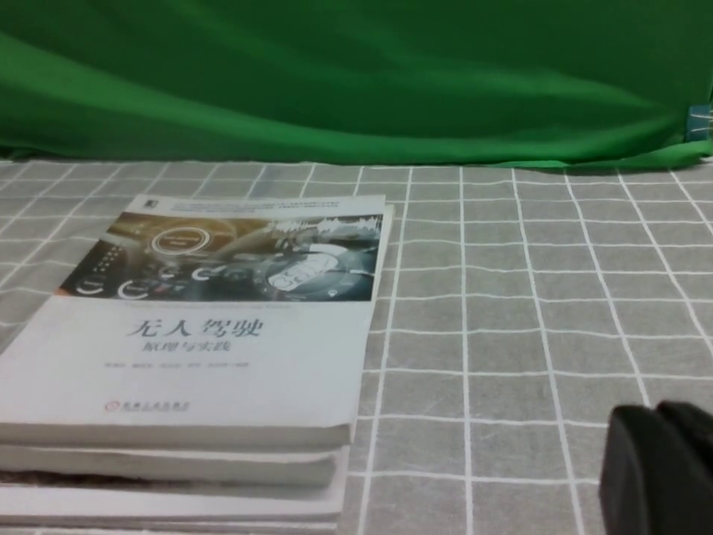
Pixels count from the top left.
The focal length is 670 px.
What distance is the spot at pixel (587,260) from the camera at?
[1] 26.4 cm
[2] 14.7 cm
[3] 47.3 cm
[4] 8.2 cm
=> [3]
Which has more distance from the camera: the spot at pixel (94,434) or the spot at pixel (234,25)?
[1] the spot at pixel (94,434)
[2] the spot at pixel (234,25)
=> [2]
I want to know how far the spot at pixel (433,39) is from the camera.
[1] 58.6 cm
[2] 106.5 cm
=> [1]
Quick one: depth of the spot at pixel (587,454)?
[1] 31.8 cm
[2] 20.9 cm
[3] 48.5 cm
[4] 13.7 cm
=> [1]
Which has the larger distance to the camera, the spot at pixel (74,286) or the spot at pixel (590,485)?
[1] the spot at pixel (74,286)
[2] the spot at pixel (590,485)
=> [1]
